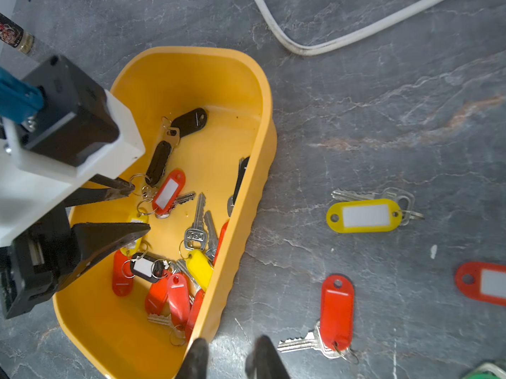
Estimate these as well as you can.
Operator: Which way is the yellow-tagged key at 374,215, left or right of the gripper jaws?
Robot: Right
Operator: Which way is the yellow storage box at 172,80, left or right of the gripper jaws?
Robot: Left
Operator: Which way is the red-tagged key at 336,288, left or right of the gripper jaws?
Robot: Right
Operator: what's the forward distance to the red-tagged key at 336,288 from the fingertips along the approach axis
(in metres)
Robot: 0.072 m
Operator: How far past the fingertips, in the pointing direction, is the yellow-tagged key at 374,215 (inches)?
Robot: 3.6 in
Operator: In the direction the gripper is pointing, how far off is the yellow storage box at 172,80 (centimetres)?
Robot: 19.2 cm
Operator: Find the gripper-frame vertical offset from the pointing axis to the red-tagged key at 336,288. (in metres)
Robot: Down: 0.043 m
